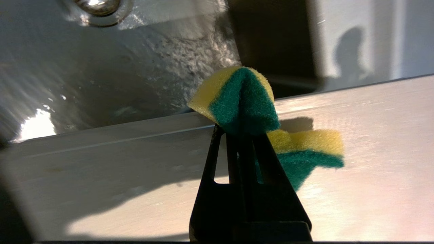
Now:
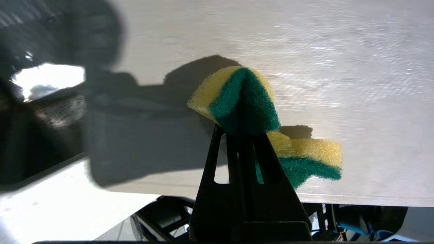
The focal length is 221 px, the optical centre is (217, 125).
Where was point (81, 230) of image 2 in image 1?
out of view
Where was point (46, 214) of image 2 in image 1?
out of view
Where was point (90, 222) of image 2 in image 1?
out of view
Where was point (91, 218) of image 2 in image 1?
out of view
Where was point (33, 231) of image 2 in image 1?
out of view
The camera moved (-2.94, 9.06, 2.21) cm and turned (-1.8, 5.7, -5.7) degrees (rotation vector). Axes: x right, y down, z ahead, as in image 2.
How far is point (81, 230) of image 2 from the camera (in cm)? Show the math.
Same point in image 1: out of view, so can't triangulate
Estimated depth ≈ 24.0 cm
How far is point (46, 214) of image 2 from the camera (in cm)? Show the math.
Same point in image 1: out of view, so can't triangulate
Estimated depth ≈ 21.5 cm
